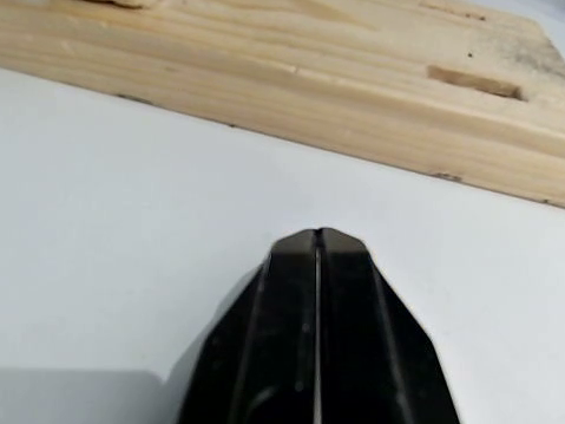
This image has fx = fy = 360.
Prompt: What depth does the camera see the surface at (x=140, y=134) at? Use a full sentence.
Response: The camera's distance to the surface at (x=140, y=134) comes out to 0.13 m.

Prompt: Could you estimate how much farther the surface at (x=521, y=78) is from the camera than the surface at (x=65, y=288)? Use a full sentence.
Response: Relative to the surface at (x=65, y=288), the surface at (x=521, y=78) is further back by 0.05 m.

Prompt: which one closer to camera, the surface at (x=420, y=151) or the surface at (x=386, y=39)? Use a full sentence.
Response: Comparing the surface at (x=420, y=151) and the surface at (x=386, y=39), the smaller distance from the camera belongs to the surface at (x=420, y=151).

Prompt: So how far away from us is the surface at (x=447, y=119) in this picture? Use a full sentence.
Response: The surface at (x=447, y=119) is at a depth of 0.12 m.

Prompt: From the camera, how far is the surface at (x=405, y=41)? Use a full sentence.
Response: Relative to the camera, the surface at (x=405, y=41) sits at a depth of 0.16 m.

